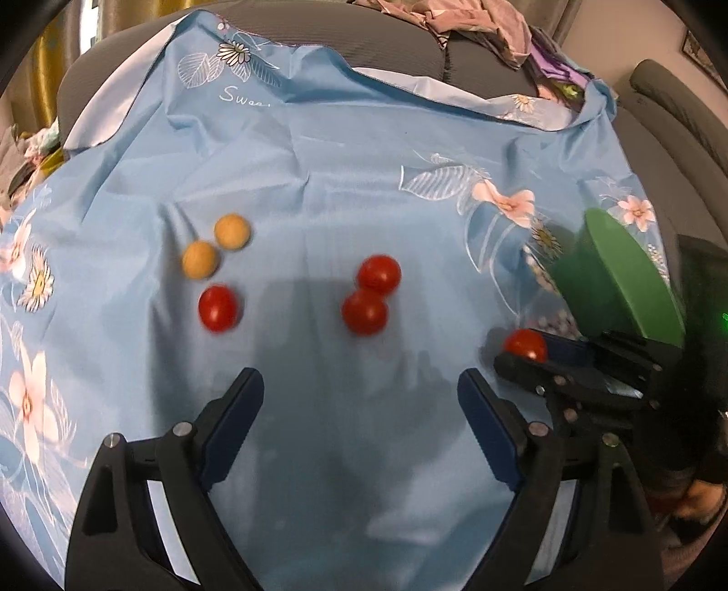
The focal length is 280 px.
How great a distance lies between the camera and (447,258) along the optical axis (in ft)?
0.741

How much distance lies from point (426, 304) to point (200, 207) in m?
0.184

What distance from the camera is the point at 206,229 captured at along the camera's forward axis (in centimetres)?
18.0

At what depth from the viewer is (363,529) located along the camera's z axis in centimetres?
11.0

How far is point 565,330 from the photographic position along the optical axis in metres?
0.175

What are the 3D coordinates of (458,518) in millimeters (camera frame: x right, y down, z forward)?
(54, 129, 117)

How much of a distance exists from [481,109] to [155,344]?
0.604 m

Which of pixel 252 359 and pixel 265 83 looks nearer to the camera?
pixel 252 359

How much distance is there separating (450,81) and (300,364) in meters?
0.586

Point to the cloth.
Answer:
(318, 172)

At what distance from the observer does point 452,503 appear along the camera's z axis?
12.4 centimetres

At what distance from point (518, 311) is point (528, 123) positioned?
50.5cm

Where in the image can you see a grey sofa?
(401,54)

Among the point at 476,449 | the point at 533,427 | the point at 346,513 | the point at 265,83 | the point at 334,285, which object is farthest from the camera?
the point at 265,83

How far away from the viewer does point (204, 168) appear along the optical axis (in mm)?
198

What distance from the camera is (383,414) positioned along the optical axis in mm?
150

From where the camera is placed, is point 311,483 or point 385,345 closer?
point 311,483

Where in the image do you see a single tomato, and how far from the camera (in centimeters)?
[218,308], 14.3 centimeters

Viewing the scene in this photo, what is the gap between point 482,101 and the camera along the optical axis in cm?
40.5

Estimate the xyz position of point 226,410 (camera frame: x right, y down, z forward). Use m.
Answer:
(-0.045, 0.037, 0.078)
